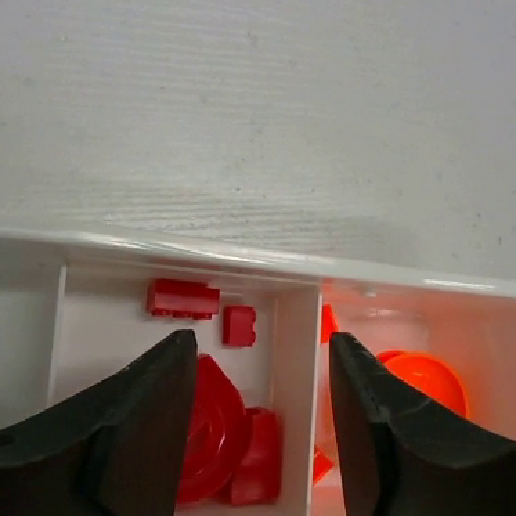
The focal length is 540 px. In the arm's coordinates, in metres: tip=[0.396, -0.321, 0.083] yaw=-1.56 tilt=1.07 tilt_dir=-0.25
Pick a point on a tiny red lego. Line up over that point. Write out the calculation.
Tiny red lego: at (240, 335)
Spot straight below the gripper: (202, 346)
Error right in the picture ~ 0.014 m
Error up in the picture ~ 0.004 m
Picture right, in the arm's axes = (cos(yaw), sin(yaw)) = (cos(-1.56), sin(-1.56)) = (0.011, -1.000)
Picture up, in the arm's axes = (-sin(yaw), cos(yaw)) = (1.000, 0.011)
Move = error right * picture right + error up * picture up = 0.014 * (0.011, -1.000) + 0.004 * (1.000, 0.011) = (0.004, -0.014) m
Target = tip + move = (0.396, -0.321) + (0.004, -0.014) = (0.400, -0.335) m
Distance to move = sqrt(0.004**2 + (-0.014)**2) = 0.015 m
Lined up to begin with (within 0.02 m)? 0.015 < 0.02, so yes
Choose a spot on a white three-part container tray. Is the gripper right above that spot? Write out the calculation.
White three-part container tray: at (36, 298)
Spot straight below the gripper: (202, 346)
Error right in the picture ~ -0.060 m
Error up in the picture ~ 0.017 m
Picture right, in the arm's axes = (cos(yaw), sin(yaw)) = (cos(-1.56), sin(-1.56)) = (0.011, -1.000)
Picture up, in the arm's axes = (-sin(yaw), cos(yaw)) = (1.000, 0.011)
Move = error right * picture right + error up * picture up = -0.060 * (0.011, -1.000) + 0.017 * (1.000, 0.011) = (0.016, 0.060) m
Target = tip + move = (0.396, -0.321) + (0.016, 0.060) = (0.412, -0.261) m
Distance to move = sqrt(0.016**2 + 0.060**2) = 0.062 m
Lined up (within 0.02 m)? 0.062 >= 0.02, so no
